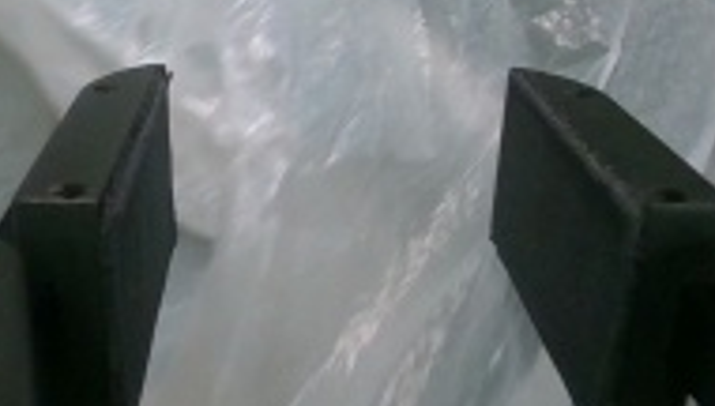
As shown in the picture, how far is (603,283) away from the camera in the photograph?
0.085 metres

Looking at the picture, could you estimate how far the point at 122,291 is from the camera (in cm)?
8.2

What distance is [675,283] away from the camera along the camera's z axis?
3.19 inches

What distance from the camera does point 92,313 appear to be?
0.259ft

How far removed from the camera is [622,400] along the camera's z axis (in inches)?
3.39

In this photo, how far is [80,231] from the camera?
0.250ft

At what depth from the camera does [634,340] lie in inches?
3.27

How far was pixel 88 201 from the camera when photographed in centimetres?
7.6
